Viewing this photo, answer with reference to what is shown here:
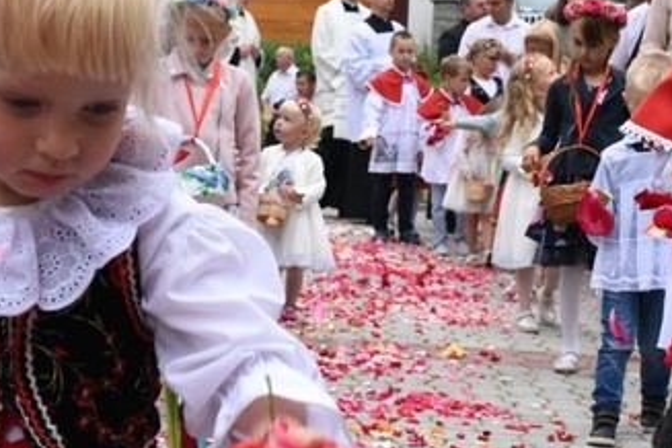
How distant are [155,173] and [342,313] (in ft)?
32.8

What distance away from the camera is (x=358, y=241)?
18.3 metres

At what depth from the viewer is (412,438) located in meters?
8.21

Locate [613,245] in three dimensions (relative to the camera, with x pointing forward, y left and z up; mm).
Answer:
(8375, -1294, -100)

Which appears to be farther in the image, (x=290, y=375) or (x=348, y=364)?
(x=348, y=364)

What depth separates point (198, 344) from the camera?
2.43 metres

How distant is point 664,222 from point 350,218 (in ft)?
54.9

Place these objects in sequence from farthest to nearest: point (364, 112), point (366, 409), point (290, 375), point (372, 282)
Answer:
point (364, 112) > point (372, 282) > point (366, 409) > point (290, 375)

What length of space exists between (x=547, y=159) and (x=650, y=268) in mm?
1545

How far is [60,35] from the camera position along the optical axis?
2337 mm

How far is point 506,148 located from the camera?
12.7m

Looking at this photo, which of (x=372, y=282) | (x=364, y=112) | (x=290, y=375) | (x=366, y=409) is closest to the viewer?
(x=290, y=375)

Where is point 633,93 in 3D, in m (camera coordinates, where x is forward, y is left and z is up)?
(7.94, -1.31, 0.58)

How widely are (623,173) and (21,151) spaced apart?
651 centimetres

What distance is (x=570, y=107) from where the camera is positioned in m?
9.70

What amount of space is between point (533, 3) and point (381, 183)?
21.6 metres

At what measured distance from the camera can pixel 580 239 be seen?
9674 millimetres

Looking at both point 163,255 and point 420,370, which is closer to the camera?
point 163,255

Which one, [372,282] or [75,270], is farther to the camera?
[372,282]

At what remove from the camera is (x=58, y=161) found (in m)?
2.42

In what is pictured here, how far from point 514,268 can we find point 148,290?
31.8ft

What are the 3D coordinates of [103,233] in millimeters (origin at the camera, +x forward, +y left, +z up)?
(2484, 316, -13)

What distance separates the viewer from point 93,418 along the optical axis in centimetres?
249
